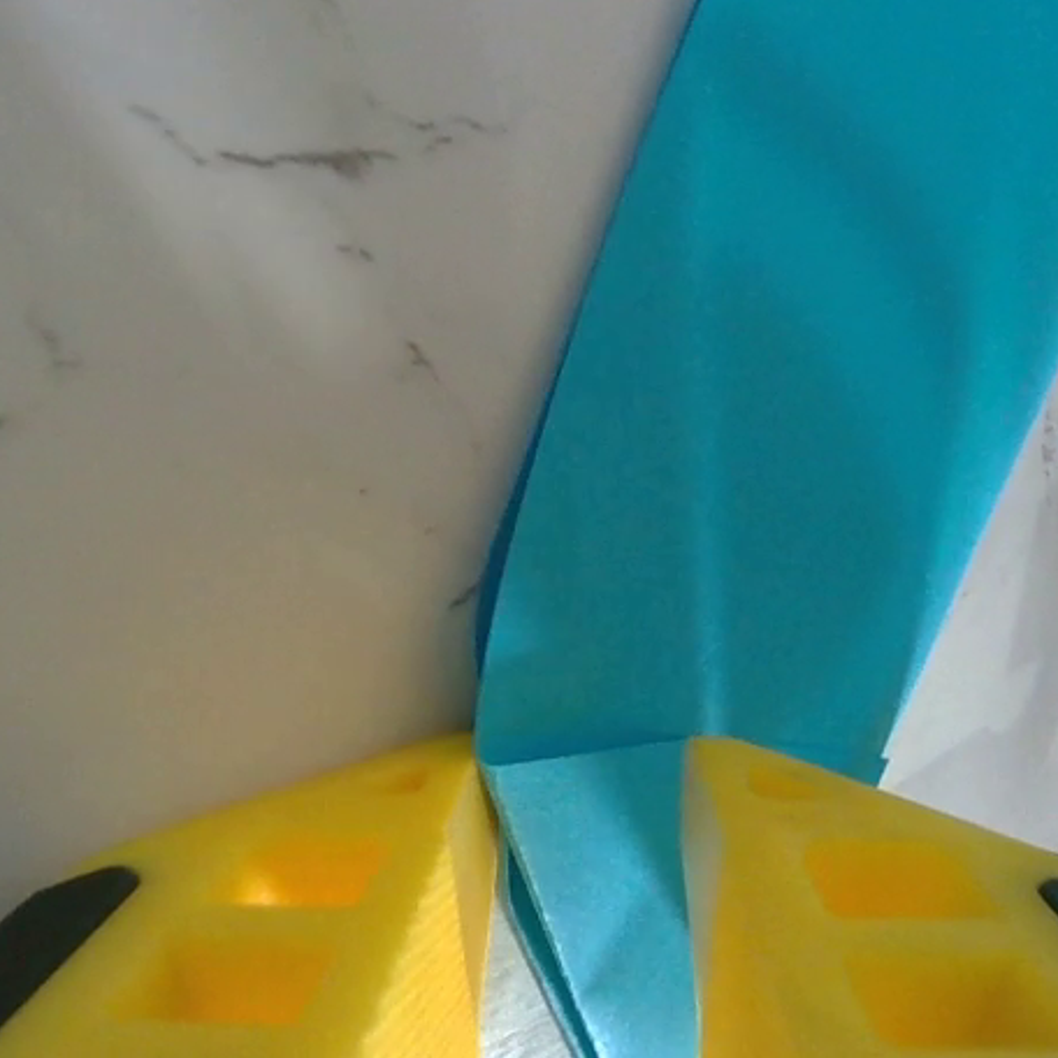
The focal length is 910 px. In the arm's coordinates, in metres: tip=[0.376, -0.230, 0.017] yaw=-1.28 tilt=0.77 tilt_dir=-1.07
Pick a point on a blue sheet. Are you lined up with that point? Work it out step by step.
Blue sheet: at (878, 189)
Spot straight below the gripper: (566, 767)
Gap right in the picture: about 0.049 m
Gap up in the picture: about 0.058 m
Picture right, in the arm's axes = (cos(yaw), sin(yaw)) = (cos(-1.28), sin(-1.28)) = (0.287, -0.958)
Picture up, in the arm's axes = (-sin(yaw), cos(yaw)) = (0.958, 0.287)
Move = gap right * picture right + gap up * picture up = 0.049 * (0.287, -0.958) + 0.058 * (0.958, 0.287) = (0.070, -0.030) m
Goal = tip + move = (0.376, -0.230) + (0.070, -0.030) = (0.446, -0.260) m
Length of the move = sqrt(0.070^2 + (-0.030)^2) = 0.076 m
Lined up (within 0.02 m)? 0.076 >= 0.02, so no
